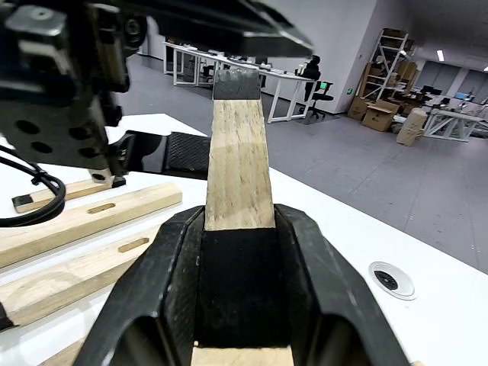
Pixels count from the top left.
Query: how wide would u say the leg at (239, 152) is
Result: 1.1 in.
